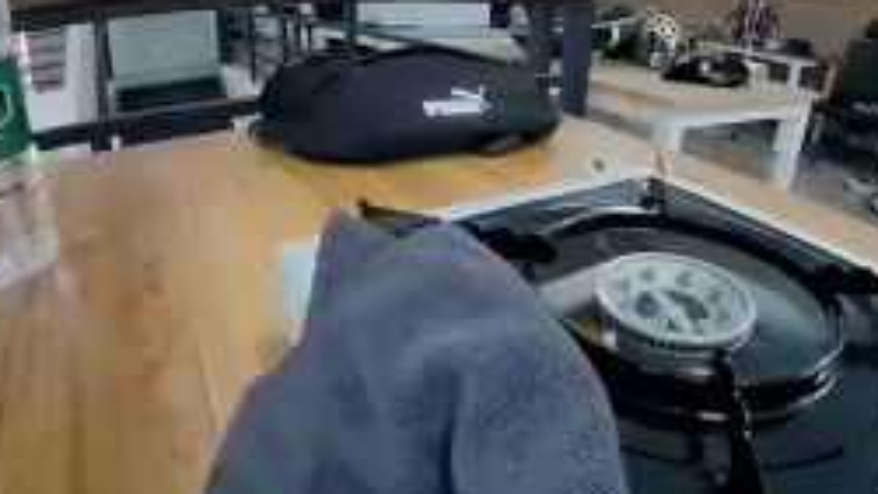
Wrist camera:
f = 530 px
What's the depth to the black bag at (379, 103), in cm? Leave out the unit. 55.9
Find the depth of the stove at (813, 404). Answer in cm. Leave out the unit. 16.0
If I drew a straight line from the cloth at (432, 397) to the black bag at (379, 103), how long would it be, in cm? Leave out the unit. 51.4
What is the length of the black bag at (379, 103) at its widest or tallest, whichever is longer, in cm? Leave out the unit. 35.2
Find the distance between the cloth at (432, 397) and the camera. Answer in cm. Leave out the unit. 10.4
